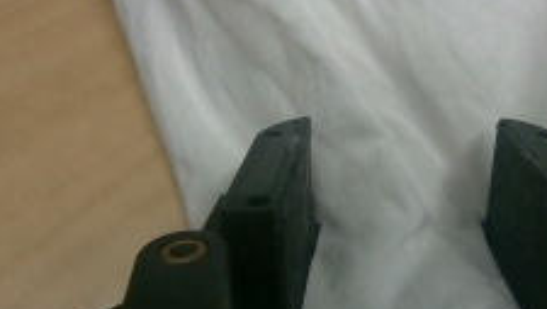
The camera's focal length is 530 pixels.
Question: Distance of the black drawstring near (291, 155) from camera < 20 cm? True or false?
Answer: not in view

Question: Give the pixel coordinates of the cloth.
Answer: (375, 40)

